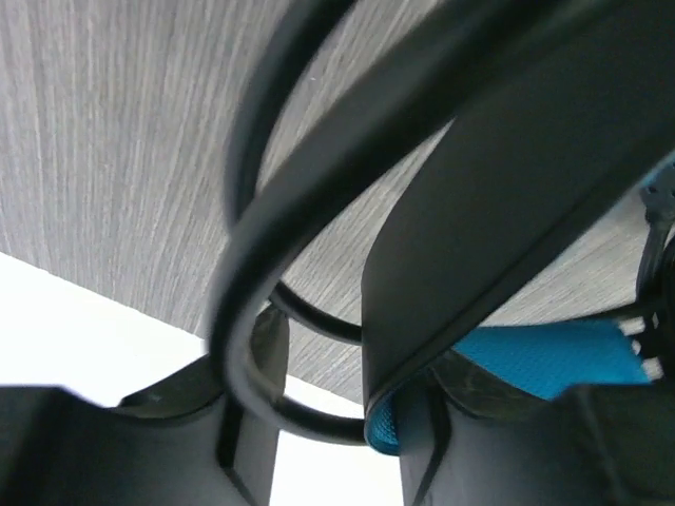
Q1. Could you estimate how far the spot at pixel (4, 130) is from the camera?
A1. about 208 mm

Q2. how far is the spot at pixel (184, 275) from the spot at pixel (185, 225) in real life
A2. about 45 mm

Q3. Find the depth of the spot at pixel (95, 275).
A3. about 284 mm

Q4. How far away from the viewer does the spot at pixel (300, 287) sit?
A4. about 245 mm

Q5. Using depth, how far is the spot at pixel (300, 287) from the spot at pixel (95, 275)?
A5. about 136 mm

